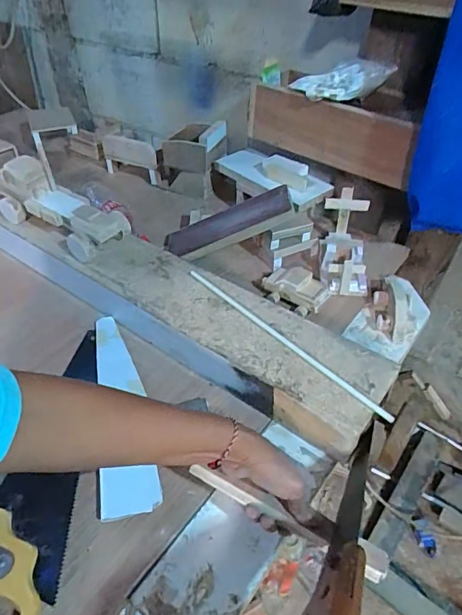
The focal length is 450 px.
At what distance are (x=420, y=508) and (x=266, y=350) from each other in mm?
933

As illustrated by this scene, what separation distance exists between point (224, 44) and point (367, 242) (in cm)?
58.6

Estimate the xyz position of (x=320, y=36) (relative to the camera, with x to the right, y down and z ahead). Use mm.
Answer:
(182, -554, 918)

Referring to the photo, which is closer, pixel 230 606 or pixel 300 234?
pixel 230 606

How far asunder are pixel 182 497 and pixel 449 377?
38.74 inches

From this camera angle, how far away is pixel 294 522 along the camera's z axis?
16.67 inches

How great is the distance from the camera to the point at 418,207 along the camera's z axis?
715 mm

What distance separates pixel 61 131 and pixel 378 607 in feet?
4.601

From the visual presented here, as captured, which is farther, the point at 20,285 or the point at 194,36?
the point at 194,36

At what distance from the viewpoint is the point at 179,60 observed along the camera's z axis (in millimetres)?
1146

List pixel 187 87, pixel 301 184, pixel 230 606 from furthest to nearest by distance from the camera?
pixel 187 87, pixel 301 184, pixel 230 606

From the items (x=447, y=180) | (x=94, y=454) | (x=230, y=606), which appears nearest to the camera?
(x=94, y=454)

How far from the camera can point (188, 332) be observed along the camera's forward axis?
23.09 inches

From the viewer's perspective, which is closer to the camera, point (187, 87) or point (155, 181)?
point (155, 181)

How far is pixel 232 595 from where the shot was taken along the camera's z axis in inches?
16.70

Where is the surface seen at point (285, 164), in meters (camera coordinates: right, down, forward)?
(0.105, -0.274, 0.858)

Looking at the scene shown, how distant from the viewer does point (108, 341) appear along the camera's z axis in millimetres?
654

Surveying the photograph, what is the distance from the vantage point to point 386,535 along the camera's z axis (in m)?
1.149

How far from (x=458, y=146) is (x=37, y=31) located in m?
1.350

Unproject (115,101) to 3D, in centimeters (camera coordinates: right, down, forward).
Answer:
(-36.2, -64.7, 139.9)

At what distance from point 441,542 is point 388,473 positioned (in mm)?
202

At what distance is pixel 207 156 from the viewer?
2.940 feet

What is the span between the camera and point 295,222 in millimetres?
735
